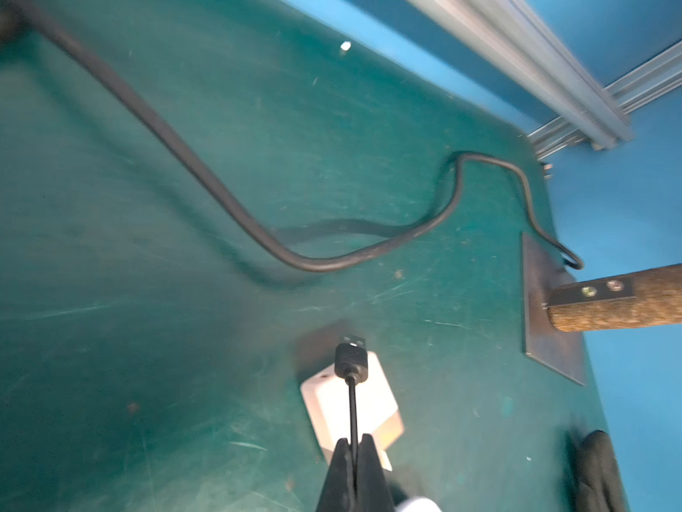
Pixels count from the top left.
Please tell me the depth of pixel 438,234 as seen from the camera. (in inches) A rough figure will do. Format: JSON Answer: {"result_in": 9}
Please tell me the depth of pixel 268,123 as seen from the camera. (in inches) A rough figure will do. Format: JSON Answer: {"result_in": 7}
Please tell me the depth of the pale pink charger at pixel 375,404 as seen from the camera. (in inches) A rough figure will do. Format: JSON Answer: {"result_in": 5}
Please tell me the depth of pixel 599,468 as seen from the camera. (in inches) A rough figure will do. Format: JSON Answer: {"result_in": 10}
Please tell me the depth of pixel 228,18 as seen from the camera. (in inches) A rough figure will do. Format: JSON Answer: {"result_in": 7}
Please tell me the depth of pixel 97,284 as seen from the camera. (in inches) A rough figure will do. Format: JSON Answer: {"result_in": 5}
